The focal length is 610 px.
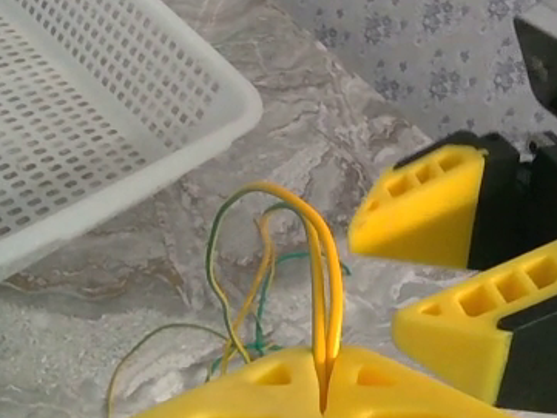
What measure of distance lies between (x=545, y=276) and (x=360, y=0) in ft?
2.15

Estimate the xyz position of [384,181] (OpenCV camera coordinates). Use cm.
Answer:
(4.5, -1.2, 25.1)

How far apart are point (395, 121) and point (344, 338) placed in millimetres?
316

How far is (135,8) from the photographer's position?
1.627 feet

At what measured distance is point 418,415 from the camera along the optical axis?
72mm

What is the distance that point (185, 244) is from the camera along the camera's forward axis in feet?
1.60

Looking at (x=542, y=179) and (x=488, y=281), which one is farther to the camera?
(x=542, y=179)

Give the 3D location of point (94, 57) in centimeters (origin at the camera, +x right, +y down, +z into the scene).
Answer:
(-16.1, -13.3, 53.1)

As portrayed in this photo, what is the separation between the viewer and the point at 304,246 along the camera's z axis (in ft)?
1.76

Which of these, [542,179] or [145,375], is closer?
[542,179]

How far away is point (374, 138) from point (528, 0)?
23.3 centimetres

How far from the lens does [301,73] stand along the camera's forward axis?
2.298 feet

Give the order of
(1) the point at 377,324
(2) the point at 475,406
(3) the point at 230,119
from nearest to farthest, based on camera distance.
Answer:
(2) the point at 475,406 < (3) the point at 230,119 < (1) the point at 377,324

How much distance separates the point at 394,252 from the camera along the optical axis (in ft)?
0.83

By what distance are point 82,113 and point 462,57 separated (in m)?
0.46

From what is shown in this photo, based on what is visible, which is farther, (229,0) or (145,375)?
(229,0)

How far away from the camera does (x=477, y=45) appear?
70.6 cm

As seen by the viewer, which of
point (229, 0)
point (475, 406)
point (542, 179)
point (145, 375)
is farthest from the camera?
point (229, 0)

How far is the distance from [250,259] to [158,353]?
11.4 centimetres

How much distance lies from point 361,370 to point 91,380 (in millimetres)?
350

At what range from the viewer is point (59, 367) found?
0.40m

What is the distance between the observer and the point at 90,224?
348 mm

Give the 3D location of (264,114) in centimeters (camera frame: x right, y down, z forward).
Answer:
(-1.4, -9.8, 62.7)
